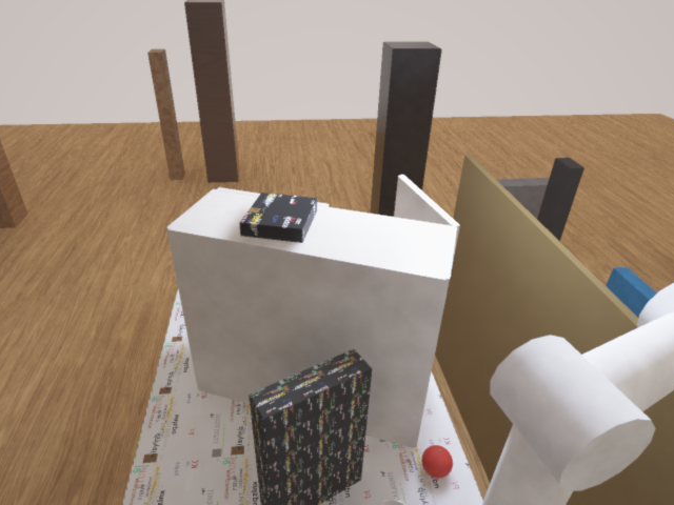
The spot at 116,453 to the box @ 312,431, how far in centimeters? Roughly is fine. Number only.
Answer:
130
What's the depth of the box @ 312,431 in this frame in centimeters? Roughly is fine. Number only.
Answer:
74
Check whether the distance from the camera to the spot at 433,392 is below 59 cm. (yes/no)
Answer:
No.
